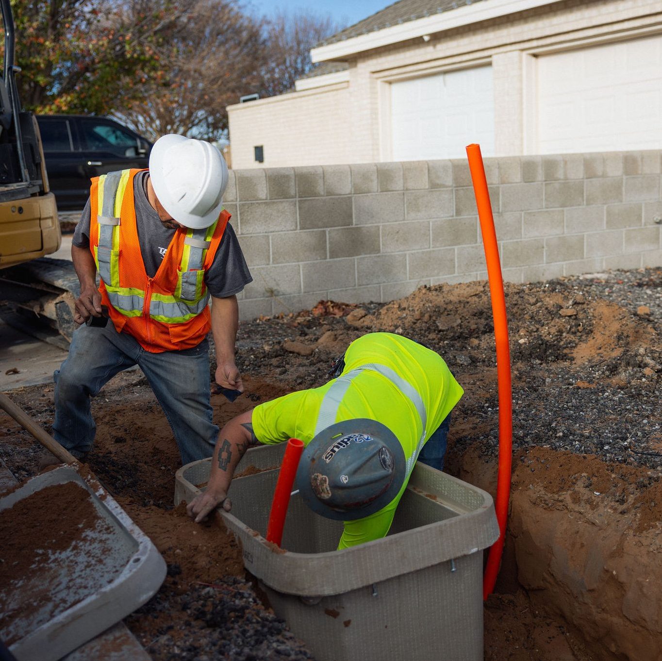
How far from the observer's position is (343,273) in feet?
24.6

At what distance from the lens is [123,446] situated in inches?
173

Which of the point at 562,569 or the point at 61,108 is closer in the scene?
the point at 562,569

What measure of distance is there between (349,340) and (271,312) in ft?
4.12

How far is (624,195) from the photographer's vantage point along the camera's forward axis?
354 inches

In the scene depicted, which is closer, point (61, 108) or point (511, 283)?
point (511, 283)

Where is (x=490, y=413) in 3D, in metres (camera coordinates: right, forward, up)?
(0.95, 4.55, -0.50)

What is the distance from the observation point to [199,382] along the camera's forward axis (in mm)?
3732

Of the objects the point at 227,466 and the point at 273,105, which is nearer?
the point at 227,466

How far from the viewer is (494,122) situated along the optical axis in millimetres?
12023

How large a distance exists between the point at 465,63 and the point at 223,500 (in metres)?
11.1

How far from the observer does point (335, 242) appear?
7.40m

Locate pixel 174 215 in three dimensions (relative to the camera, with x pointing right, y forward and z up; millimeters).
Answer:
(-666, 3254, 492)

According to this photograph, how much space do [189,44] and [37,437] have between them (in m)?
23.8

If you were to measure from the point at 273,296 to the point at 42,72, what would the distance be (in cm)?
1131

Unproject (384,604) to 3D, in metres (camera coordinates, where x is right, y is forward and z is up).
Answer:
(0.18, 2.57, -0.93)

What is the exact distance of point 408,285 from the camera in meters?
7.89

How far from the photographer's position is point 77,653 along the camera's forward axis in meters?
2.12

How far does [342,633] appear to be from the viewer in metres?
2.51

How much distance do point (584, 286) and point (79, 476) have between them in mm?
6405

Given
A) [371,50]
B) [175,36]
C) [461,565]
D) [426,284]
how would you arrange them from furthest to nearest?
[175,36]
[371,50]
[426,284]
[461,565]

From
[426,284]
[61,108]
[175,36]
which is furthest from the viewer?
[175,36]

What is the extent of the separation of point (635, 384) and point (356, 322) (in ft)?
8.66
